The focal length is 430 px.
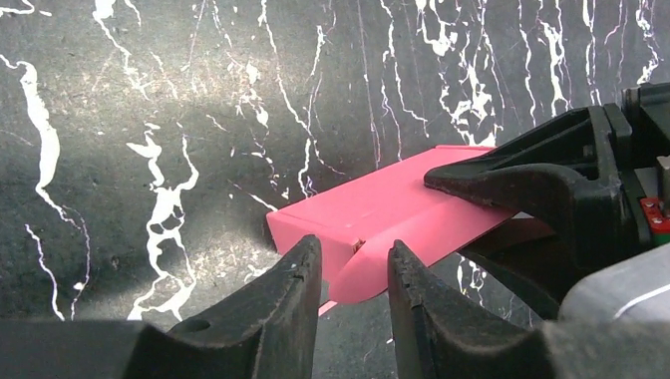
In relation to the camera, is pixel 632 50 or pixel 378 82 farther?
pixel 632 50

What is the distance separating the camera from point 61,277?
184 mm

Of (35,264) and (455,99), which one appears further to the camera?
(455,99)

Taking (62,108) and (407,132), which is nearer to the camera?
(62,108)

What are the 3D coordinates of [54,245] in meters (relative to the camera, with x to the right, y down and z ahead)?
(-0.115, 0.023, 0.182)

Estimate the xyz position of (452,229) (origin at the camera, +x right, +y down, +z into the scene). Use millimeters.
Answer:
(49, 17, 178)

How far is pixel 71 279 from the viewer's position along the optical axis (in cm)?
18.6

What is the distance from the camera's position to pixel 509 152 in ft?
0.63

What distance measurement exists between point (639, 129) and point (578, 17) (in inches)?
10.57

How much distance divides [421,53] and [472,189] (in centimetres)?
13.3

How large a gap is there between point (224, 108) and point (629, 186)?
0.17m

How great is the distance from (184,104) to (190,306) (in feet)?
0.32

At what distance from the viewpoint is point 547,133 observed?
183 millimetres

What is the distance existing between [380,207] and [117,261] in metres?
0.12

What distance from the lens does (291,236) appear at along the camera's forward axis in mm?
208

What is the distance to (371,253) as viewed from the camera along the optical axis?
163mm

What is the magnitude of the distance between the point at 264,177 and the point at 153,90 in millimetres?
66

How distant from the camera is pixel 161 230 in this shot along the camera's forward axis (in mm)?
202

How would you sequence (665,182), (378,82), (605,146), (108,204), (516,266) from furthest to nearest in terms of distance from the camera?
(378,82), (108,204), (516,266), (605,146), (665,182)

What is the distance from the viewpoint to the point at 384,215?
183 millimetres

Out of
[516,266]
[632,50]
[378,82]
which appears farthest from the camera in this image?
[632,50]

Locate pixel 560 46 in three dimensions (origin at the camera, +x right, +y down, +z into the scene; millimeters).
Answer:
(190, -120, 350)

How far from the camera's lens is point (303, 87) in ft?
0.77
